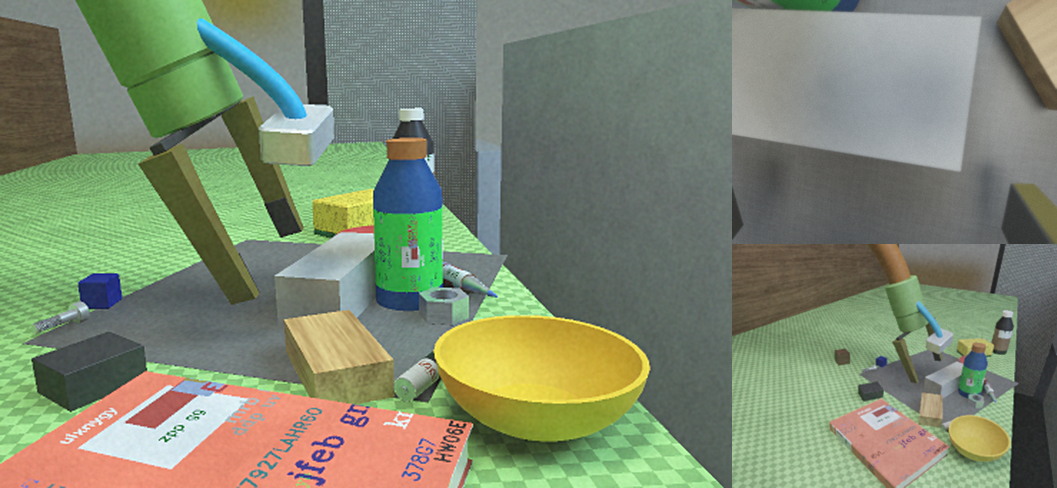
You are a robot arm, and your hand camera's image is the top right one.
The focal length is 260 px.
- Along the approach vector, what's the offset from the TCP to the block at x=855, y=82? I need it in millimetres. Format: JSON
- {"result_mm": 14}
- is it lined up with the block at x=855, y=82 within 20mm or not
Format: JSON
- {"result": false}
